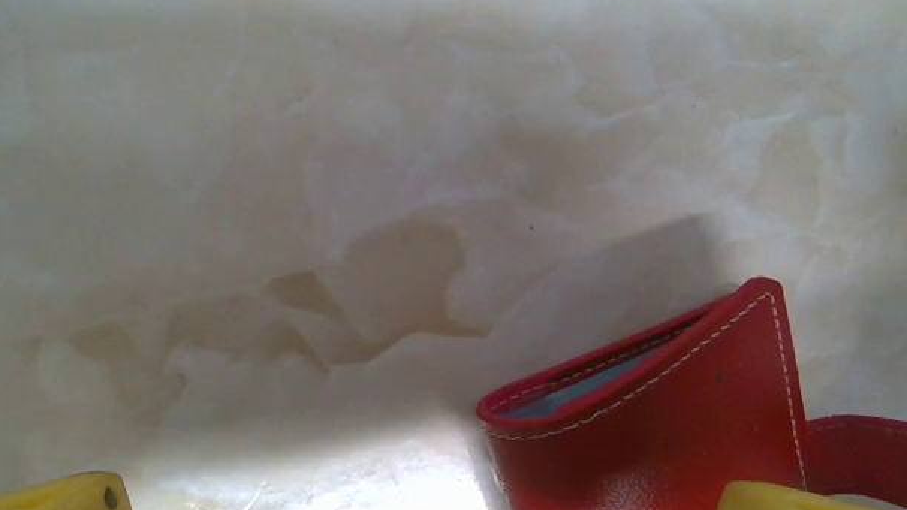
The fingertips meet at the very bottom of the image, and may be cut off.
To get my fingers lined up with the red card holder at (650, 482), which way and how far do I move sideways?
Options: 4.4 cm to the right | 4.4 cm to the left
4.4 cm to the right
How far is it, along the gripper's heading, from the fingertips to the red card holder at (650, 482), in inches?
0.7 in
